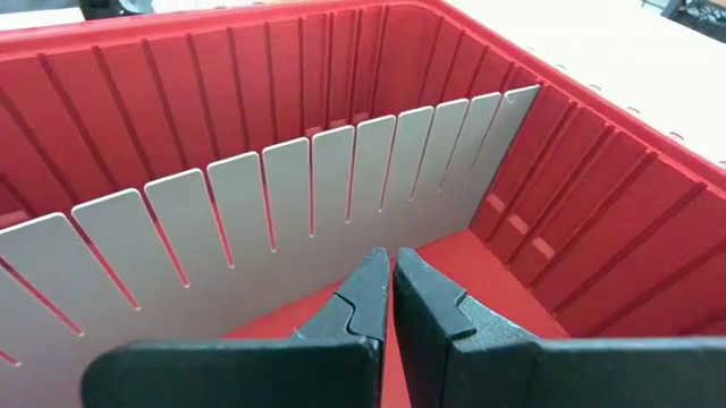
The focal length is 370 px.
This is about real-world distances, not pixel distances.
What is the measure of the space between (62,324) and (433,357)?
9.26 inches

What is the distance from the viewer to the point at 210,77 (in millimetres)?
312

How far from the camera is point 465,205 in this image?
38.9 cm

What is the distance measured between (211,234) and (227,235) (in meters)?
0.01

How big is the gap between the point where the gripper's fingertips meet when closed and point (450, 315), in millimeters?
43

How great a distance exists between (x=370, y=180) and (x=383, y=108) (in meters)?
0.20

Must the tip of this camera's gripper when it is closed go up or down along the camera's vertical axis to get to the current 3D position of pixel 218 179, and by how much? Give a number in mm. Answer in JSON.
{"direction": "up", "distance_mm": 32}

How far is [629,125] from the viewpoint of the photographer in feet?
0.83

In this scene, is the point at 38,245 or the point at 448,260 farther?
the point at 448,260

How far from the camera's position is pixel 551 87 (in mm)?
289

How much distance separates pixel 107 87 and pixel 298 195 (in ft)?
0.55

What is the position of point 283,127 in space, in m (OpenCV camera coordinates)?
(-0.081, -0.081, 0.393)

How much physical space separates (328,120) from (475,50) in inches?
6.81

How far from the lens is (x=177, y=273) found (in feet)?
0.77

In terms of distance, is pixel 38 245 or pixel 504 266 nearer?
pixel 38 245

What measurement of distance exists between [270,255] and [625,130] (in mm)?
270

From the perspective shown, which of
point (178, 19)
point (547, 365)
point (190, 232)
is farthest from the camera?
point (178, 19)

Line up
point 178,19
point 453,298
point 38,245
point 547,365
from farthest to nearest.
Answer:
point 178,19, point 38,245, point 453,298, point 547,365

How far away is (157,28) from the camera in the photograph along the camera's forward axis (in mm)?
270

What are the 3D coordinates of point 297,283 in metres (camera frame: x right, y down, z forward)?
(-0.056, 0.072, 0.332)

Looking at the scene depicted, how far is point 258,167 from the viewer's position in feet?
0.71

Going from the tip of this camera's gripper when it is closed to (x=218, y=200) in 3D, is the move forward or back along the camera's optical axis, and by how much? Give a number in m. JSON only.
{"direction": "forward", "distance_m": 0.107}

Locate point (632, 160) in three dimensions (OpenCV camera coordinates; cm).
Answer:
(19.1, -3.0, 25.6)

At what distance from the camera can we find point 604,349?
0.113 feet

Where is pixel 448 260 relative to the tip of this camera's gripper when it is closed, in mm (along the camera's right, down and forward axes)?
(86, 43, 293)

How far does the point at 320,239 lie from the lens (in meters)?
0.30
